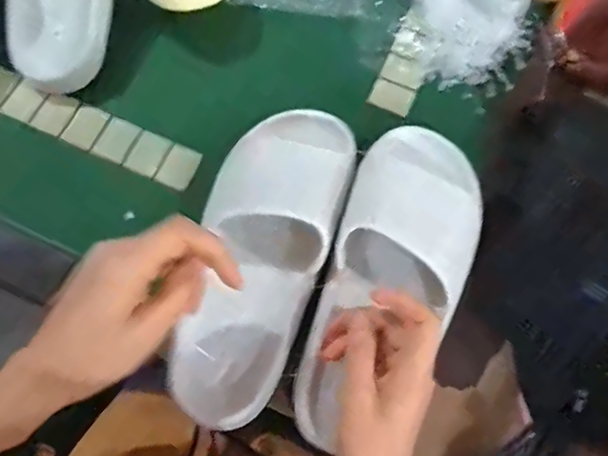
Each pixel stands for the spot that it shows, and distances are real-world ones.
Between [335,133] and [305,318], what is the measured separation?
162 millimetres

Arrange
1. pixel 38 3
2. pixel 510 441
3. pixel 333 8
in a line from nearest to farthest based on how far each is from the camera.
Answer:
pixel 510 441 < pixel 38 3 < pixel 333 8

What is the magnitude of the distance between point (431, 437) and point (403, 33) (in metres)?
0.365

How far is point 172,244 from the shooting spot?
289 millimetres

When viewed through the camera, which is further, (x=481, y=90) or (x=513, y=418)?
(x=481, y=90)

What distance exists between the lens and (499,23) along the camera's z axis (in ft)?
1.575

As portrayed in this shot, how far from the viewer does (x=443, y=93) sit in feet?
1.572

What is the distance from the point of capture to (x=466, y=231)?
1.333 feet

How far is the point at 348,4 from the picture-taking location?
0.499m

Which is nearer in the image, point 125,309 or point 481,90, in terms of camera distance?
point 125,309

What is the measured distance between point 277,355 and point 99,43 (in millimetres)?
316

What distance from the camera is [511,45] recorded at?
18.90 inches

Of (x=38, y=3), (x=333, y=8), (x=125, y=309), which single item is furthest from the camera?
(x=333, y=8)

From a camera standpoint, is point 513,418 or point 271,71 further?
point 271,71

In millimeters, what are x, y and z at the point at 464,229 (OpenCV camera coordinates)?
(127, 1, 405)

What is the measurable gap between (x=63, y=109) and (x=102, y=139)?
0.050 meters

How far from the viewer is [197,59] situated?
0.475 metres

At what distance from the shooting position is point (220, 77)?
0.484 m

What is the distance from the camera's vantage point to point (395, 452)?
0.330 meters

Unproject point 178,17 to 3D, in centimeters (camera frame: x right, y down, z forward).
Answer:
(-11.3, -19.0, 46.0)

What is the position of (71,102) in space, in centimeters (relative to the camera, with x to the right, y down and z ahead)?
(-21.2, -11.4, 46.4)

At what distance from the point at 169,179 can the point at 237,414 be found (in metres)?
0.205

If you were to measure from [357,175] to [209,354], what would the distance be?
0.596 feet
